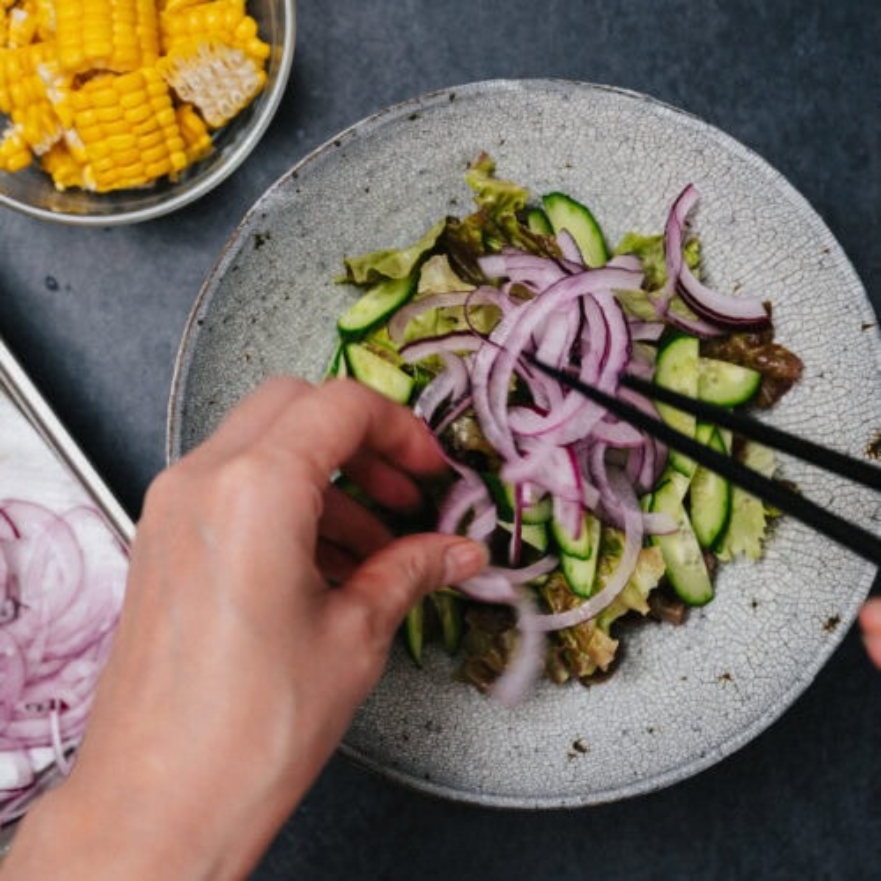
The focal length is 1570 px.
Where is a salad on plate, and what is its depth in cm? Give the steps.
Location: (550, 439)
Endpoints: (492, 159), (608, 672)
Size in the image = √((608 − 492)² + (672 − 159)²) = 526 px
True size ≈ 19.1 cm
Distance = focal length × true size / size in the image = 1570 × 19.1 / 526 = 57.0 cm
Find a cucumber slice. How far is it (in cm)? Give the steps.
Location: (682, 383)
Endpoints: (677, 335), (682, 473)
Size in the image = √((682 − 677)² + (473 − 335)²) = 138 px
True size ≈ 5.0 cm
Distance = focal length × true size / size in the image = 1570 × 5.0 / 138 = 56.9 cm
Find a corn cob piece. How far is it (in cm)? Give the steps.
Location: (125, 131)
Endpoints: (108, 74), (143, 184)
Size in the image = √((143 − 108)² + (184 − 74)²) = 115 px
True size ≈ 4.3 cm
Distance = focal length × true size / size in the image = 1570 × 4.3 / 115 = 58.7 cm
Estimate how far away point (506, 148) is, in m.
0.581
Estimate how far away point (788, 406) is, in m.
0.576
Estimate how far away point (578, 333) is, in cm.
56.4
